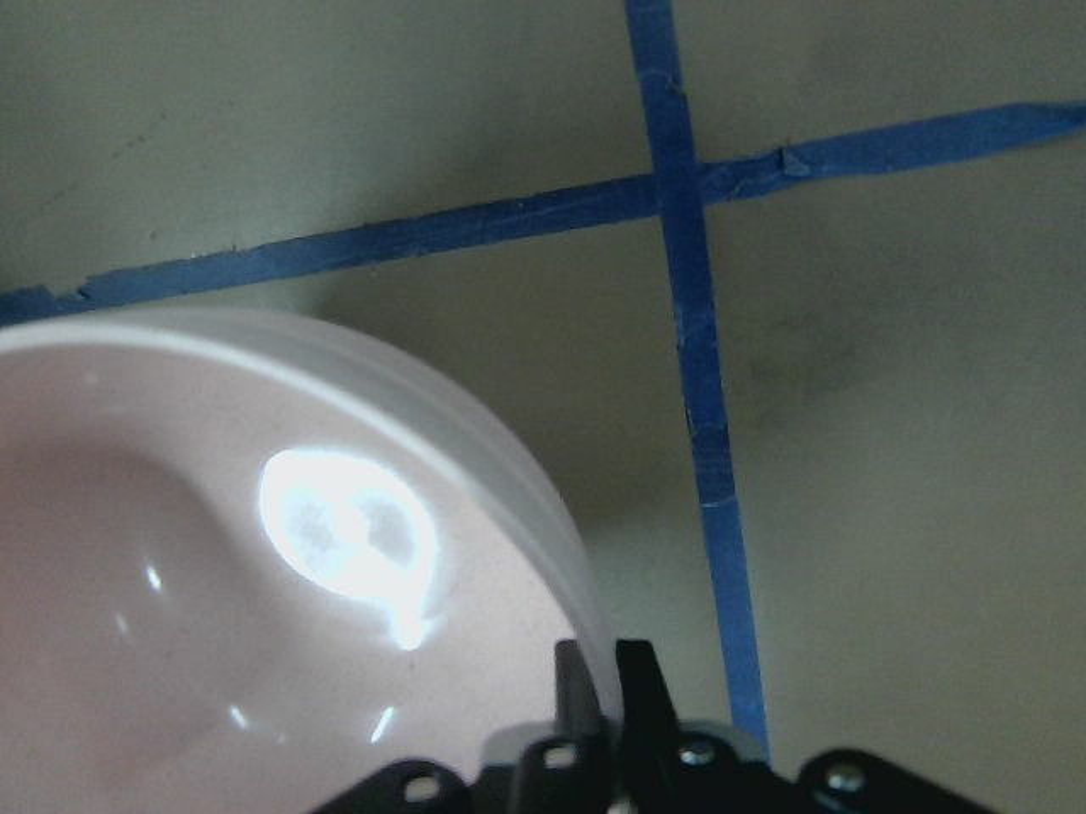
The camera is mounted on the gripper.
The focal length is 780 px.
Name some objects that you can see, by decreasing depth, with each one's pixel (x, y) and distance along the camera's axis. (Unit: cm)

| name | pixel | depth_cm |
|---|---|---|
| blue tape | [677, 173] | 18.2 |
| blue tape | [978, 133] | 16.5 |

